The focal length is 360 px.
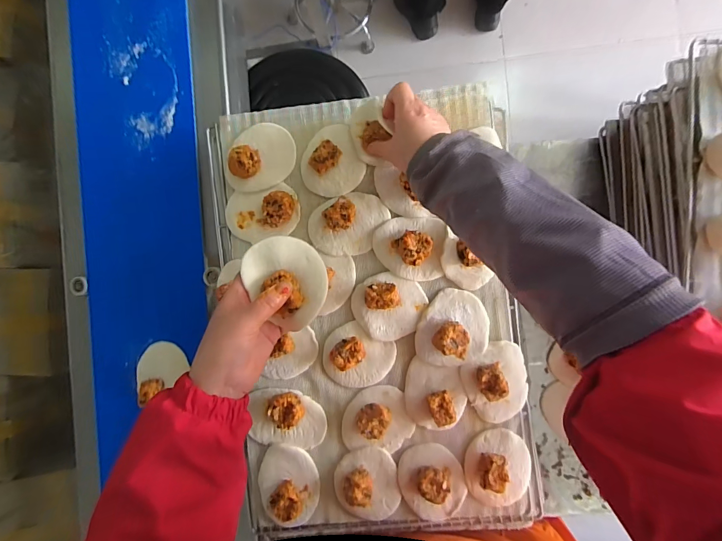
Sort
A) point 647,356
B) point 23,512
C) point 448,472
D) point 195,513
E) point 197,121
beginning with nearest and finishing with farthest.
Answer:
point 647,356 → point 195,513 → point 448,472 → point 197,121 → point 23,512

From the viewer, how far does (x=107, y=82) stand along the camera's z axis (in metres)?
0.569

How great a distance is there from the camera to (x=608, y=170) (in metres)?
0.583

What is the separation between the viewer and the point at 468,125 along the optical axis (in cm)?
51.1

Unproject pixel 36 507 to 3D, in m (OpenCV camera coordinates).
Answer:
(-1.267, 0.925, 1.371)

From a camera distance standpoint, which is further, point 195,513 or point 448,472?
point 448,472

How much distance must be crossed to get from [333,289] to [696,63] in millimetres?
540

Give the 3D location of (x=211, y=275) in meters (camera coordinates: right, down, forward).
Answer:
(-0.235, 0.007, 0.561)

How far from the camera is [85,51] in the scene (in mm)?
575

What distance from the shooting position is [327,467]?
51.1 cm

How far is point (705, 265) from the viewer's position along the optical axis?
458 mm

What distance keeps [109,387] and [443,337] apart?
554 millimetres

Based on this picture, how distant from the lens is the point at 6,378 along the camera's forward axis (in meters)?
1.279

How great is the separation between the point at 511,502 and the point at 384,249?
385 mm

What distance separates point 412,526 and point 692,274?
1.619 ft

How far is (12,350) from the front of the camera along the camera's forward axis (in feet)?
4.180

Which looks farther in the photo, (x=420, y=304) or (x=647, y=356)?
(x=420, y=304)

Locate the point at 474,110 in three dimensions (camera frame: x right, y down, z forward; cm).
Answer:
(15.6, -22.1, 51.1)

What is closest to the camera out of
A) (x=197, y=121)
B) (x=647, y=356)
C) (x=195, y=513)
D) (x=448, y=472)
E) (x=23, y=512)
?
(x=647, y=356)

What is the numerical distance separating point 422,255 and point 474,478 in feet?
1.017

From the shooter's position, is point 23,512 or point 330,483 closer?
point 330,483

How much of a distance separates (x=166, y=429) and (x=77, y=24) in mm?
668

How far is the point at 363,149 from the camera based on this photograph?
50.4cm
